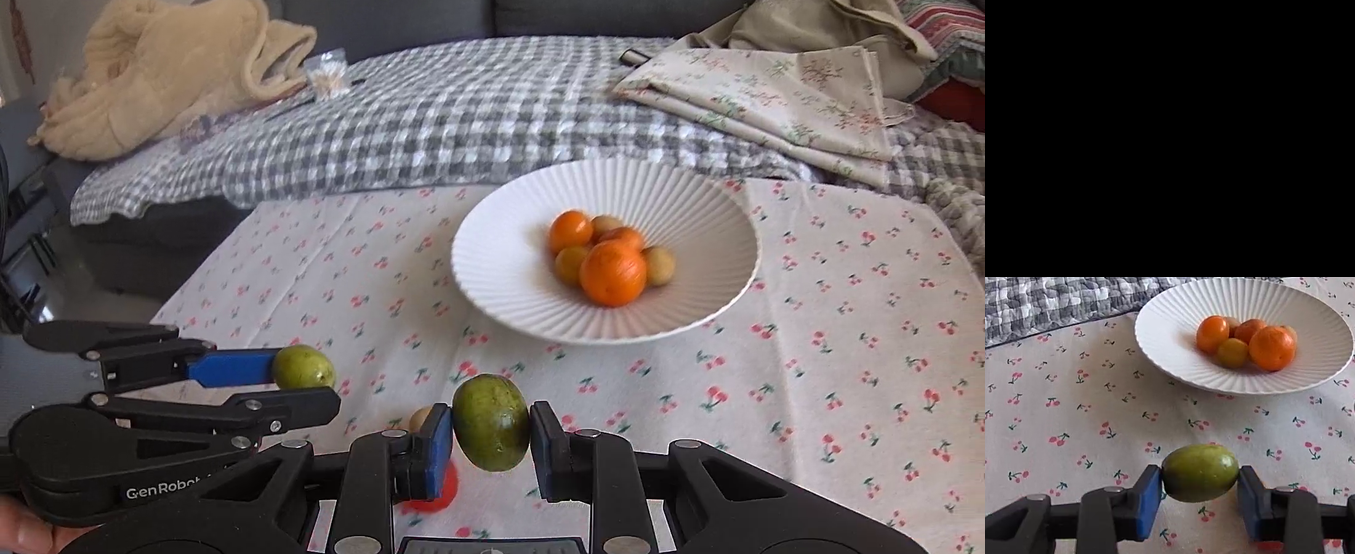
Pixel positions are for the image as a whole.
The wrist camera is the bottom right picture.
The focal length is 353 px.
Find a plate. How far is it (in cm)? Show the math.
Position in the image: (1318, 319)
Endpoints: (1134, 330), (1354, 343)
Apparent size = √((1354 − 1134)² + (343 − 330)²) = 220 px
Physical size ≈ 20.9 cm
Depth = focal length × physical size / apparent size = 353 × 20.9 / 220 = 33.5 cm
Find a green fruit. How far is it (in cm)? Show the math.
Position in the image: (1200, 472)
Endpoints: (1198, 444), (1203, 501)
Apparent size = √((1203 − 1198)² + (501 − 444)²) = 57 px
Physical size ≈ 2.4 cm
Depth = focal length × physical size / apparent size = 353 × 2.4 / 57 = 14.9 cm
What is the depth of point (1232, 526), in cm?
21.8
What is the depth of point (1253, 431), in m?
0.284
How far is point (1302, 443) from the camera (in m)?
0.273
